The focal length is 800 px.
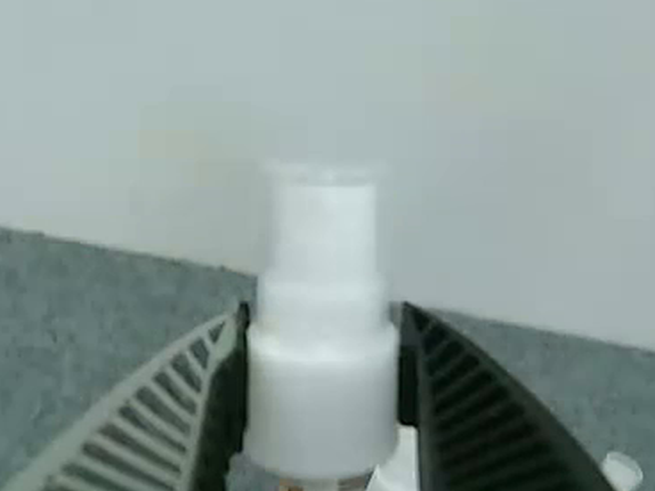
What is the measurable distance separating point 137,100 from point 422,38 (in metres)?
0.17

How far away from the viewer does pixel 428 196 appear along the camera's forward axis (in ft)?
1.80

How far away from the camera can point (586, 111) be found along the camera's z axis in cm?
51.5

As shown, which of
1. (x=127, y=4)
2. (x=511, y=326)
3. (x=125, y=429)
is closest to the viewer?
(x=125, y=429)

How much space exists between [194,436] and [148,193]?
1.465 ft

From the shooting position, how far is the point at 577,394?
0.59m

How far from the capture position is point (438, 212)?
560 millimetres

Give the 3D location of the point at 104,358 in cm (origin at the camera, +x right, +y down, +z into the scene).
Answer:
(-13.0, 6.6, 48.0)

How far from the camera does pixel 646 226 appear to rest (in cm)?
58.6

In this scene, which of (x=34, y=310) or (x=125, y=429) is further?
(x=34, y=310)

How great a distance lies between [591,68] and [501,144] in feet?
0.24

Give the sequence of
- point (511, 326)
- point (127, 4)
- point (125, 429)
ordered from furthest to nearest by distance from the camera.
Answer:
point (511, 326) → point (127, 4) → point (125, 429)

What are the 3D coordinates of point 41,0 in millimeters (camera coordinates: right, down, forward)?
(-155, -133, 441)

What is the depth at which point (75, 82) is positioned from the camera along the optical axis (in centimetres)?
47.5

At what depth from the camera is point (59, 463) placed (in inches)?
3.70

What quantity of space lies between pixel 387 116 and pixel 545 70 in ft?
0.34

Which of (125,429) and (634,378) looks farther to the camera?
(634,378)

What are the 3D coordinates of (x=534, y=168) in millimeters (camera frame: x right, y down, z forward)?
(142, -53, 542)

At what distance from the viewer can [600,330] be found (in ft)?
2.16

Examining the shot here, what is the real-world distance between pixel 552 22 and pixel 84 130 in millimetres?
291

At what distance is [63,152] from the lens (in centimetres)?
50.6

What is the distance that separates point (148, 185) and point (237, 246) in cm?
7.8
